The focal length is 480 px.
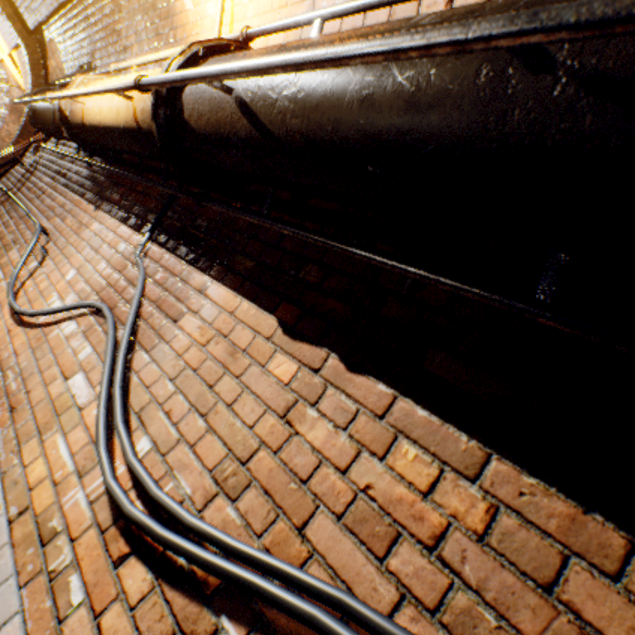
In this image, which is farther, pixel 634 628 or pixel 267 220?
pixel 267 220

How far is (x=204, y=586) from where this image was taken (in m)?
1.39

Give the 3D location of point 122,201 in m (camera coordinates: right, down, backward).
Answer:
(-1.57, -0.94, -3.73)

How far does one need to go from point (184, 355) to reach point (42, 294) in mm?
1873

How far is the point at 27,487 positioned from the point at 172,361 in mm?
710

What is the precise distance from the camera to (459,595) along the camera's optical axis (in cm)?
111

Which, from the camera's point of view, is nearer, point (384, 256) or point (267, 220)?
point (384, 256)

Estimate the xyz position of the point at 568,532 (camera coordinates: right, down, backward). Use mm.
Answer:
(517, 434, -1060)

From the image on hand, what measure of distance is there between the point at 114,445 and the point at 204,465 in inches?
19.3

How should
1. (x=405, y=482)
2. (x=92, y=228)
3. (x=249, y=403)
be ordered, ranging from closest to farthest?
(x=405, y=482)
(x=249, y=403)
(x=92, y=228)

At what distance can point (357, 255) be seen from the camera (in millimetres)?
1247

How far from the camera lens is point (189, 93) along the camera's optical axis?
1.64 m

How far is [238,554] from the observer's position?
1322 mm

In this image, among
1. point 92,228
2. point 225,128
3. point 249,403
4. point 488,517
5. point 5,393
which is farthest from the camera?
point 92,228

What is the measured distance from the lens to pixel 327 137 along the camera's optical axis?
3.57 ft

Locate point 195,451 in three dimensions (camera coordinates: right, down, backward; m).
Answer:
(-0.43, 0.45, -1.73)

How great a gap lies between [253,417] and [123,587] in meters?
0.60

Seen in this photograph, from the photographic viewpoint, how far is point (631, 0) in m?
0.47

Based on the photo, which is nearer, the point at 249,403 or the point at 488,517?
the point at 488,517

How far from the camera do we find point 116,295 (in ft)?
9.29

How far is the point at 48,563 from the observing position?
5.41ft

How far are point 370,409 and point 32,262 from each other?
3633 mm

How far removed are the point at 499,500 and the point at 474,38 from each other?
982 millimetres
